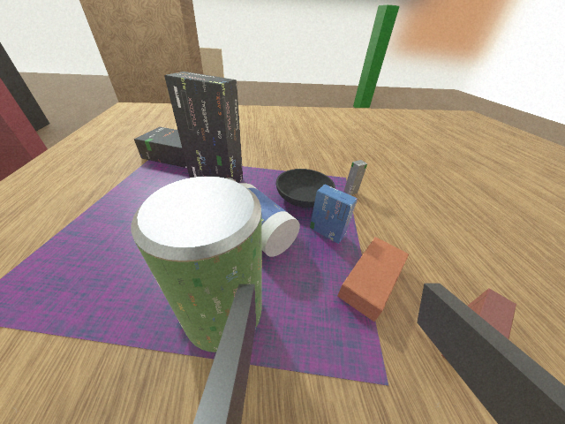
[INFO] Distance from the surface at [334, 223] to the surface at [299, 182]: 11.8 cm
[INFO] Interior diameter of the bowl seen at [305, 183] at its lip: 8.0 cm
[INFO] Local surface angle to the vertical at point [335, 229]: 0°
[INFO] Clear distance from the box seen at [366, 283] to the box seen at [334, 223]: 3.1 cm
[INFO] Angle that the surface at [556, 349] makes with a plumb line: 90°
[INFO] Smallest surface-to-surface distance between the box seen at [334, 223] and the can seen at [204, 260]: 10.8 cm
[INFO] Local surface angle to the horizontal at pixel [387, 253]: 0°
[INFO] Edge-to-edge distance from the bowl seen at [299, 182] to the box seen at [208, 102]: 6.3 cm
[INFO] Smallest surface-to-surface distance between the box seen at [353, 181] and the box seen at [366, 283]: 10.7 cm
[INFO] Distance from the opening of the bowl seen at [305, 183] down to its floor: 2.0 cm
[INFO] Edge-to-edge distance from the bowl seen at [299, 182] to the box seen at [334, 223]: 1.0 cm
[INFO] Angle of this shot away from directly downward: 50°
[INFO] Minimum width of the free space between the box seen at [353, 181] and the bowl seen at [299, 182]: 2.8 cm
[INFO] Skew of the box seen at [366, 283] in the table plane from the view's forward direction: 36°
